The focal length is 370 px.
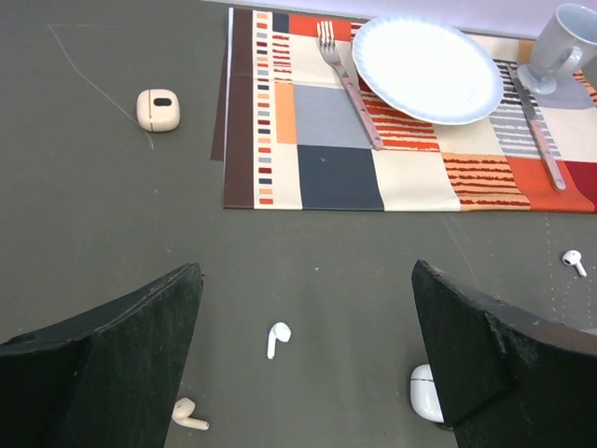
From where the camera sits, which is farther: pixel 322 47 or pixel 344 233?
pixel 322 47

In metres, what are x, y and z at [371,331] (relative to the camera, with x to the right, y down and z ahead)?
(0.065, 0.101, 0.344)

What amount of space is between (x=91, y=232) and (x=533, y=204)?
1.598ft

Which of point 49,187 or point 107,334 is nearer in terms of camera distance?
point 107,334

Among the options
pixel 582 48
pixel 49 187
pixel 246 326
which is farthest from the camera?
pixel 582 48

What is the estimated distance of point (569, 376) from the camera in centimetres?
6.0

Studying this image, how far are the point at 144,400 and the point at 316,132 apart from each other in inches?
15.15

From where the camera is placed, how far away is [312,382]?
314mm

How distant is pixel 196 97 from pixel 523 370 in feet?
1.464

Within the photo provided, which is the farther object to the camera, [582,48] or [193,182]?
[582,48]

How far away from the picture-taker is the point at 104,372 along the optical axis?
0.080m

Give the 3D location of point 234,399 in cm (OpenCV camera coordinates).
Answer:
(-5.7, 14.4, 29.9)

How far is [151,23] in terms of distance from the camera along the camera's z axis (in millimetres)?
488

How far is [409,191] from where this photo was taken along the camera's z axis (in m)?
0.423

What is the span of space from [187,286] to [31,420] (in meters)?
0.073

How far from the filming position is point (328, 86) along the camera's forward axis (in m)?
0.483

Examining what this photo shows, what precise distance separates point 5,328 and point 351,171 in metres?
0.358

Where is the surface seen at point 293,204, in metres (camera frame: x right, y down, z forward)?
(-0.011, -0.021, 0.391)

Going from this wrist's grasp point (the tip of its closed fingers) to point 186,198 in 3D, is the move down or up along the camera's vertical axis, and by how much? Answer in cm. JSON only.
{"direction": "up", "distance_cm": 4.6}

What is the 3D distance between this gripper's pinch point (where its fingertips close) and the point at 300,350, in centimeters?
19.9

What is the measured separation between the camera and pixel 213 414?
0.291m

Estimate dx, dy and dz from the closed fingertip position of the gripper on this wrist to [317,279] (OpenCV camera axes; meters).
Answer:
(0.013, 0.035, 0.209)

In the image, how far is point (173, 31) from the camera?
0.488 metres

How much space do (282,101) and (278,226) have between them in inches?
6.92

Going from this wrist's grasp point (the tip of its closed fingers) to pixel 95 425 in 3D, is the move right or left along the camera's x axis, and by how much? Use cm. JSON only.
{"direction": "left", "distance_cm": 4.6}

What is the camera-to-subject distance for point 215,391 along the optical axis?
299 mm

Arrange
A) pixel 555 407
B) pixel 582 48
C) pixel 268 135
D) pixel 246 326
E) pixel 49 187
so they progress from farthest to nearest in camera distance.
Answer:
pixel 582 48
pixel 268 135
pixel 49 187
pixel 246 326
pixel 555 407
